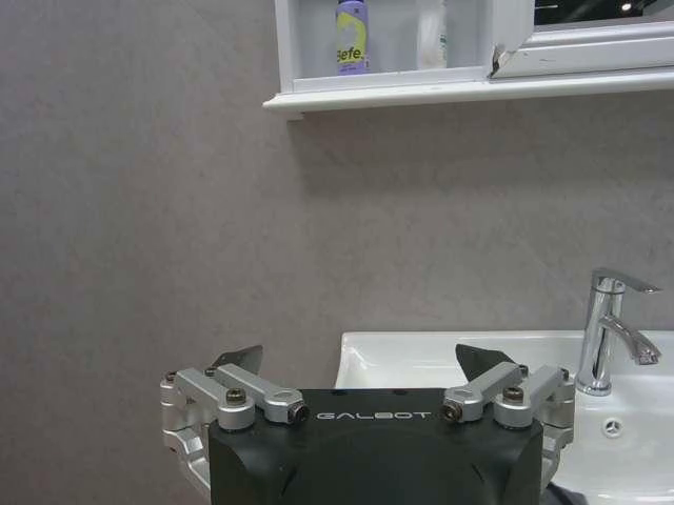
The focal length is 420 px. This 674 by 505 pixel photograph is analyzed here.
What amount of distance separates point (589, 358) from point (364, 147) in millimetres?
471

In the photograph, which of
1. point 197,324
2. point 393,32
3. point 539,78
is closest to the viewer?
point 539,78

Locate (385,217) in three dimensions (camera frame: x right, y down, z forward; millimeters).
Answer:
(79, -66, 684)

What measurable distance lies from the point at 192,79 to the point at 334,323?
1.550ft

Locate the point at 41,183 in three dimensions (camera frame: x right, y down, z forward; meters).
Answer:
(-0.533, -0.133, 0.742)

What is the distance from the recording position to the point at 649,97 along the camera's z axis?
1.975 feet

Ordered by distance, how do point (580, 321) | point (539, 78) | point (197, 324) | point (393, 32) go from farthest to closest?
point (197, 324) → point (580, 321) → point (393, 32) → point (539, 78)

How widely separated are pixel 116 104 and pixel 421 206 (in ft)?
1.768

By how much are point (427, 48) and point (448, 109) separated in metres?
0.116

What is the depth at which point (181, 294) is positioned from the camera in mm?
759

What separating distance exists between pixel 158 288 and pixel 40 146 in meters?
0.321

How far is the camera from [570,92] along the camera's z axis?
51.1 centimetres

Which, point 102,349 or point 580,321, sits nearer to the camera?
point 580,321

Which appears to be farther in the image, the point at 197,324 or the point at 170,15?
the point at 197,324

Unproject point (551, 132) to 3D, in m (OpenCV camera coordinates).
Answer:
(0.324, -0.191, 0.627)

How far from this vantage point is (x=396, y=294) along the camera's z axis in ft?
2.335

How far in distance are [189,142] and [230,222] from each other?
0.149m

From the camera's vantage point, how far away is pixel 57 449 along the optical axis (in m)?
0.873

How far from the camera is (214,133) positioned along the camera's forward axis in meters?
0.688

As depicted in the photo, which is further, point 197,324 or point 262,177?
point 197,324

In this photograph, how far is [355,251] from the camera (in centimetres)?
70.3

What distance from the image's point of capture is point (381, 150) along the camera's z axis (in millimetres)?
661

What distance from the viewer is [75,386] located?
0.831 m
